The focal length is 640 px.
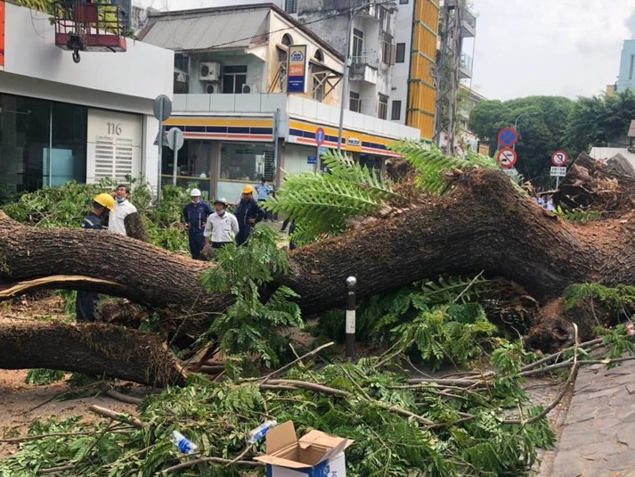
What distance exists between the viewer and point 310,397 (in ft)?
14.7

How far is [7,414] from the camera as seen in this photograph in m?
4.90

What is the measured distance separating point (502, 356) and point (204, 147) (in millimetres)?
21174

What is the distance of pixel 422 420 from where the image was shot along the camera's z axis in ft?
14.0

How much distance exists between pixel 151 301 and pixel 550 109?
185 ft

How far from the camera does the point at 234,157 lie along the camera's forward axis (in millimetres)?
24133

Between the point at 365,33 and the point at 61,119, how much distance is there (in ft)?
87.0

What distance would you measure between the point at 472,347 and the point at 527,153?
4795cm

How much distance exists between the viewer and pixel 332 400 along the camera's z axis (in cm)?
441

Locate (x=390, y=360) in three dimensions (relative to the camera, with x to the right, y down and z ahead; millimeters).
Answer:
(627, 1049, 5476)

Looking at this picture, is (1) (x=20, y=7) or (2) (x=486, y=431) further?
(1) (x=20, y=7)

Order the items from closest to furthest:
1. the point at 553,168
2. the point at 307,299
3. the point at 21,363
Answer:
the point at 21,363
the point at 307,299
the point at 553,168

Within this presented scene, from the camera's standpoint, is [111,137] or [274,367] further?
[111,137]

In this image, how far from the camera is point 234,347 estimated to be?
5.40 meters

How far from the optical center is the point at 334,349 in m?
6.33

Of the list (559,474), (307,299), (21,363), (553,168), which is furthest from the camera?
(553,168)

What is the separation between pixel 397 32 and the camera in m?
38.7

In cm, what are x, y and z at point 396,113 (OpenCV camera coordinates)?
(492, -774, 3944)

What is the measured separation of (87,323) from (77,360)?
317mm

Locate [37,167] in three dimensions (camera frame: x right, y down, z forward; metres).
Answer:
(-5.64, -1.44, 12.80)

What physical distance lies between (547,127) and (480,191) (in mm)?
48405

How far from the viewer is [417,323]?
5.68 meters

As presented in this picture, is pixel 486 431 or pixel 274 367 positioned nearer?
pixel 486 431
